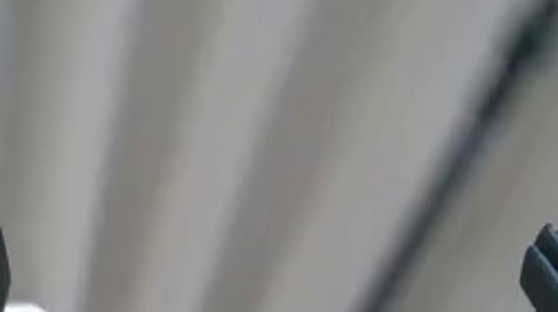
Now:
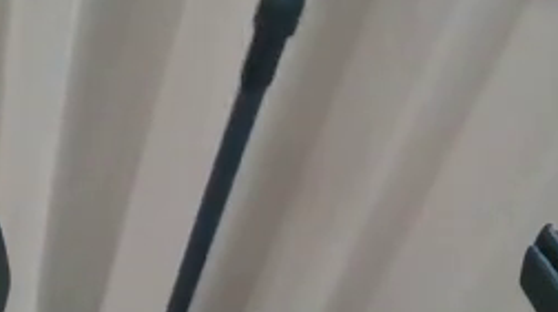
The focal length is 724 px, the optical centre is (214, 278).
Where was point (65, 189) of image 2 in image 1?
[244, 205]
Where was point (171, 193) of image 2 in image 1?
[352, 224]
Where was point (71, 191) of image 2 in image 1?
[250, 208]
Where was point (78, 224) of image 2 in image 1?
[250, 243]
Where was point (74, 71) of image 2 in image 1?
[277, 87]
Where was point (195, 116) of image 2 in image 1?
[394, 146]
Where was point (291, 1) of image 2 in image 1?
out of view
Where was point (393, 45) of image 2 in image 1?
out of view
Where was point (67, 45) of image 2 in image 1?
[276, 59]
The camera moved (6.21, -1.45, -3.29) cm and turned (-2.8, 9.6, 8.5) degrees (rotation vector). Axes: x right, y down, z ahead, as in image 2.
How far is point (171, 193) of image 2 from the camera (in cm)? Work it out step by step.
In image 1: (352, 224)
Lens distortion: small
Corrected for the turn = (352, 224) rotated by (2.8, -9.6, -8.5) degrees = (218, 179)
Parallax in x = 218 − 171 = 47 px
Pixels from centre = 218 − 214 = 4 px
Depth = (focal length × move right − pixels from centre × move ahead) / parallax = (724 × 6.21 − 4 × (-3.29)) / 47 = (4496.04 − (-13.16)) / 47 = 4509.2 / 47 = 95.9 cm
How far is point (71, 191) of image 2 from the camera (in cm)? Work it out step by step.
In image 1: (250, 208)
Lens distortion: small
Corrected for the turn = (250, 208) rotated by (2.8, -9.6, -8.5) degrees = (115, 176)
Parallax in x = 115 − 71 = 44 px
Pixels from centre = 115 − 214 = -99 px
Depth = (focal length × move right − pixels from centre × move ahead) / parallax = (724 × 6.21 − (-99) × (-3.29)) / 44 = (4496.04 − 325.71) / 44 = 4170.33 / 44 = 94.8 cm
